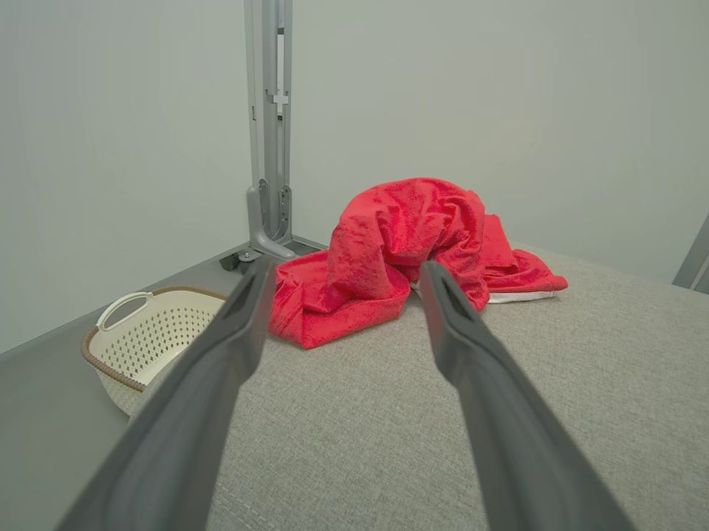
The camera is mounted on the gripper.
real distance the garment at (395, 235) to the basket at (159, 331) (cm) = 60.0
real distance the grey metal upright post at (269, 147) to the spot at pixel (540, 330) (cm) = 87.8
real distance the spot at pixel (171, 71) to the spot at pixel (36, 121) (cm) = 27.3
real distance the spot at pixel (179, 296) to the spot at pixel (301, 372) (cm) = 53.6
